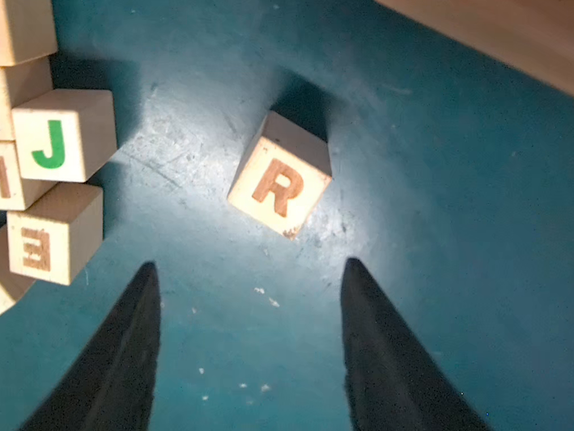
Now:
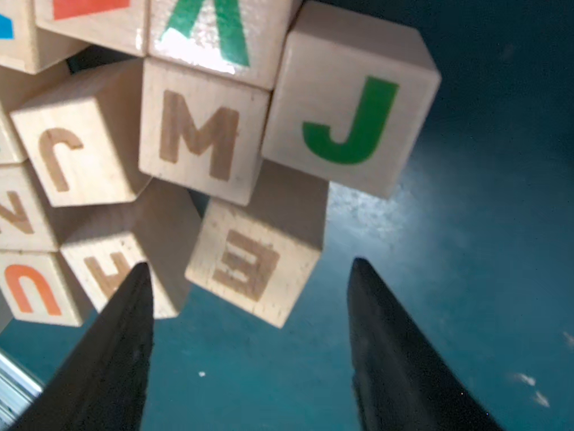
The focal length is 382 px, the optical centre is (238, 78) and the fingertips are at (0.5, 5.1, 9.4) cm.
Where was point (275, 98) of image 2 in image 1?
[16, 144]
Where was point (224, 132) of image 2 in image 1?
[0, 169]
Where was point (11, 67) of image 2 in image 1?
out of view
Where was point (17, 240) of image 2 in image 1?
out of view
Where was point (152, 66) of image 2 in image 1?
out of view
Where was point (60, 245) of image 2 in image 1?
out of view
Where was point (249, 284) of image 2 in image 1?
[42, 261]
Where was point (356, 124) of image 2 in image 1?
[52, 145]
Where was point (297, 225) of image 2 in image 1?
[58, 213]
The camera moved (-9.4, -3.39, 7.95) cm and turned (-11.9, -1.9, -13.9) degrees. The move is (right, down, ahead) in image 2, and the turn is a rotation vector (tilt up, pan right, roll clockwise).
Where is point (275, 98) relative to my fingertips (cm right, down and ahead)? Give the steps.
In image 1: (16, 144)
Lens distortion: small
Corrected for the turn = (16, 144) rotated by (11.9, 1.9, 13.9) degrees = (33, 12)
Parallax in x = 33 - 275 = -242 px
Pixels from centre = 33 - 238 = -205 px
Depth = (focal length * move right - pixels from centre * move ahead) / parallax = (382 * (-9.4) - (-205) * 7.95) / (-242) = (-3590.8 - (-1629.75)) / (-242) = -1961.05 / (-242) = 8.1 cm
Right of the camera = (x - centre x) * depth / focal length = (275 - 238) * 8.1 / 382 = 0.8 cm
Down from the camera = (y - centre y) * depth / focal length = (98 - 78) * 8.1 / 382 = 0.4 cm
Offset = (right, down, depth) - fingertips = (0.8, 0.4, 8.1) - (0.5, 5.1, 9.4) = (0.3, -4.7, -1.3) cm
Between the fingers? no
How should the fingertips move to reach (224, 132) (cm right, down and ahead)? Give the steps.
In image 1: (0, 169)
Lens distortion: small
Corrected for the turn = (0, 169) rotated by (11.9, 1.9, 13.9) degrees = (15, 32)
Parallax in x = 15 - 224 = -209 px
Pixels from centre = 15 - 238 = -223 px
Depth = (focal length * move right - pixels from centre * move ahead) / parallax = (382 * (-9.4) - (-223) * 7.95) / (-209) = (-3590.8 - (-1772.85)) / (-209) = -1817.95 / (-209) = 8.7 cm
Right of the camera = (x - centre x) * depth / focal length = (224 - 238) * 8.7 / 382 = -0.3 cm
Down from the camera = (y - centre y) * depth / focal length = (132 - 78) * 8.7 / 382 = 1.2 cm
Offset = (right, down, depth) - fingertips = (-0.3, 1.2, 8.7) - (0.5, 5.1, 9.4) = (-0.8, -3.9, -0.7) cm
Between the fingers? no
